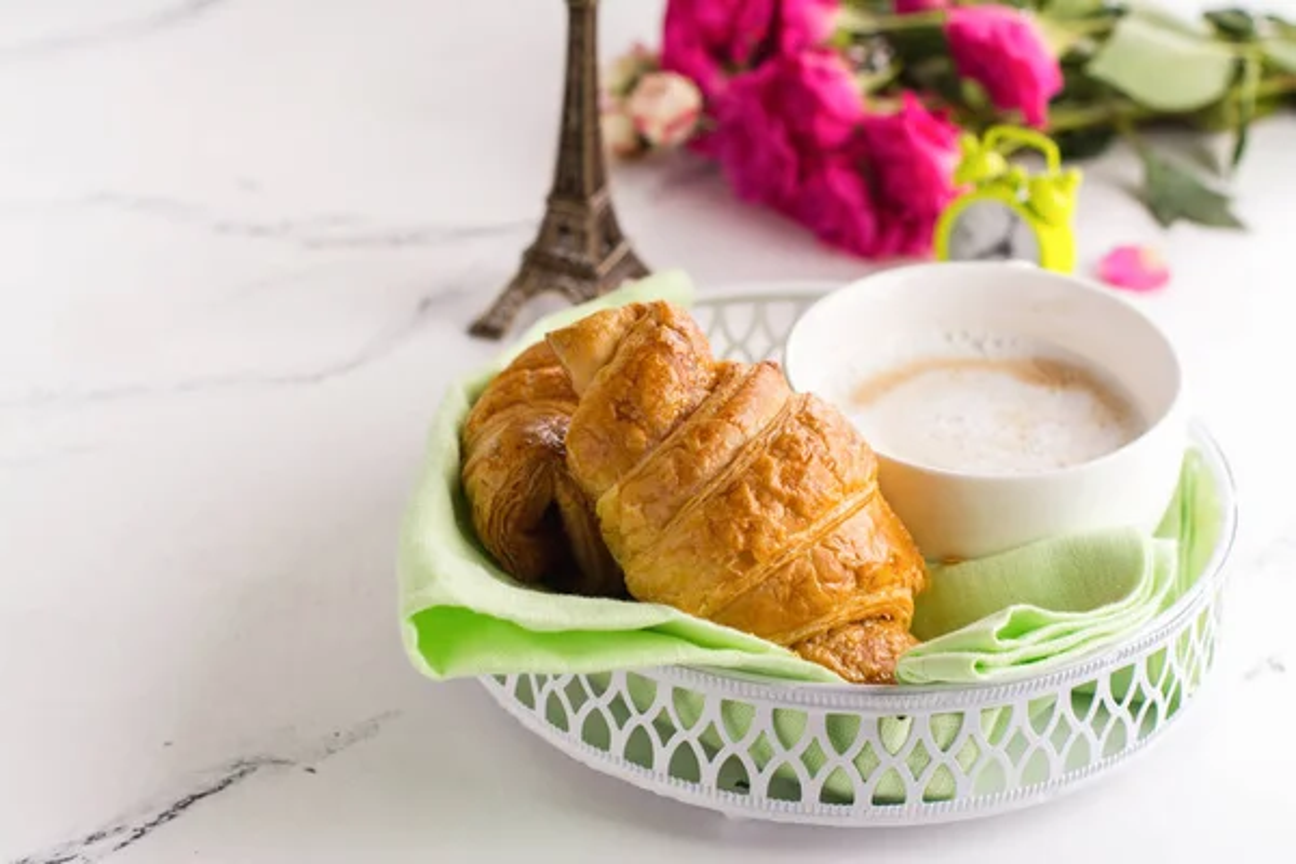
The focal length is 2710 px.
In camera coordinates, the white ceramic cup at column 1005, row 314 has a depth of 31.3 inches.
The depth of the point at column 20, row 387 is 34.6 inches.
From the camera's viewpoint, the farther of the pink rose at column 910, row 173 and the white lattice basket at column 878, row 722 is the pink rose.
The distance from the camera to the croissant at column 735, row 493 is 25.6 inches.
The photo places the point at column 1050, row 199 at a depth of 34.1 inches.
